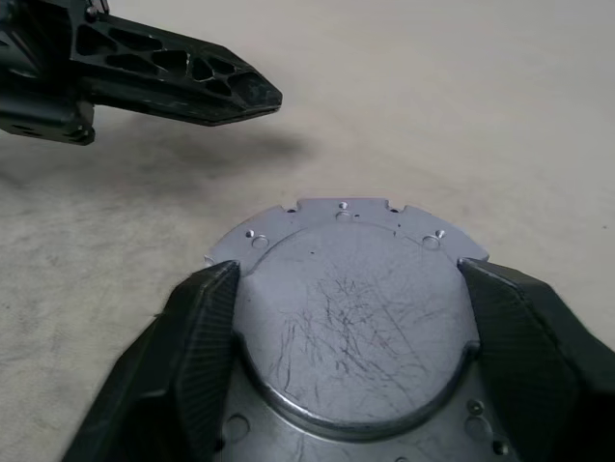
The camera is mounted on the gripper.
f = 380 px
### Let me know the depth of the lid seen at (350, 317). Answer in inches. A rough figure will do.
4 in

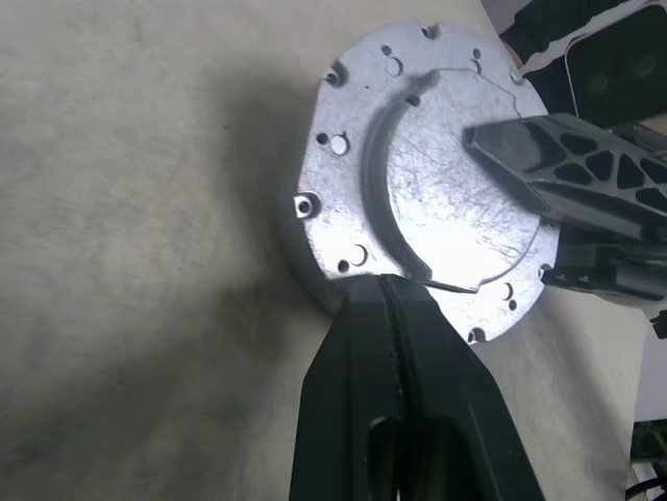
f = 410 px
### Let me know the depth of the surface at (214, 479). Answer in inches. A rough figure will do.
4 in

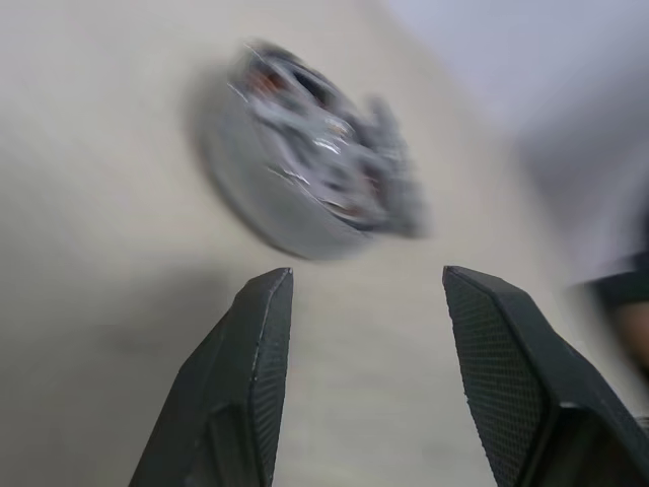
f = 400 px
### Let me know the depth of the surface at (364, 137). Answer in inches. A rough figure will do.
8 in

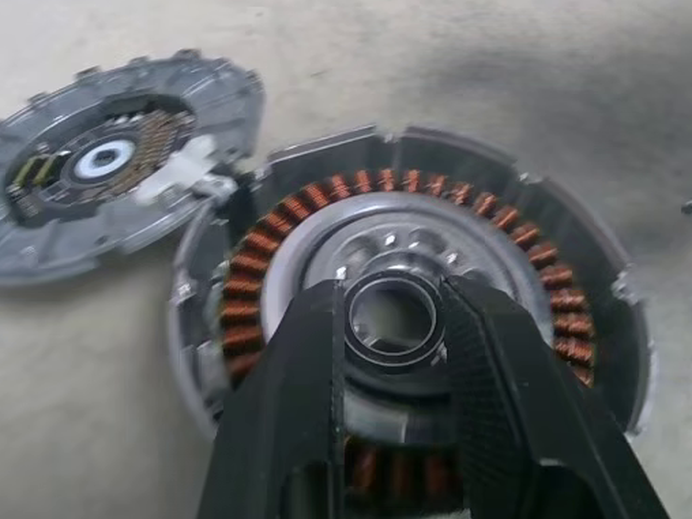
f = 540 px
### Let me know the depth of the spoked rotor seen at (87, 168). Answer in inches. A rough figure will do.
5 in

